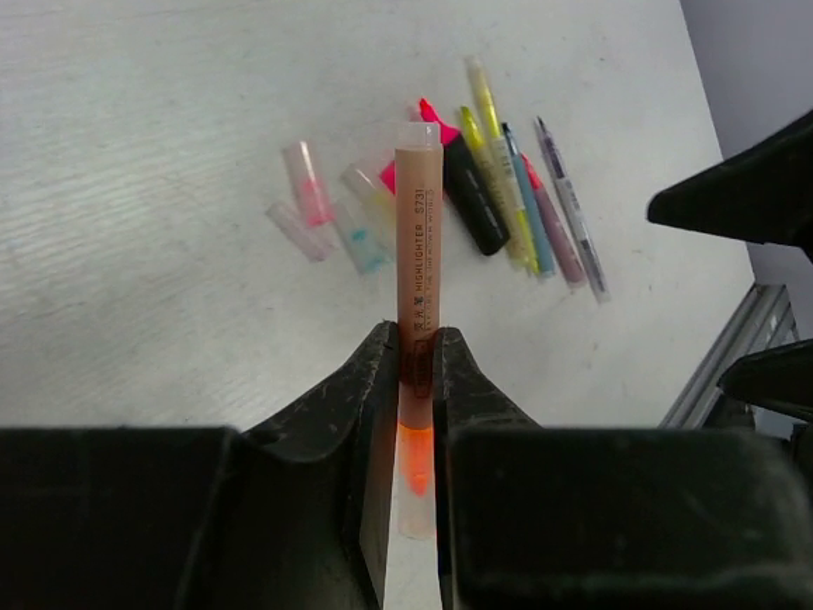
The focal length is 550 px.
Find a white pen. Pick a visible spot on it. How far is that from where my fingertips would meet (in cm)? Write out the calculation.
Where the fingertips would meet: at (419, 340), depth ≈ 14.9 cm
White pen: at (566, 194), depth ≈ 39.5 cm
Ahead = object depth − fingertip depth = 39.5 − 14.9 = 24.6 cm
Right of the fingertips ≈ 9.7 cm
Down from the fingertips ≈ -7.6 cm
Straight-line distance = √(ahead² + right² + down²) = √(24.6² + 9.7² + (-7.6)²) = 27.5 cm
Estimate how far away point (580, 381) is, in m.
0.400
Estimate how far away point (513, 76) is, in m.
0.374
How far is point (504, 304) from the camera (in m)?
0.351
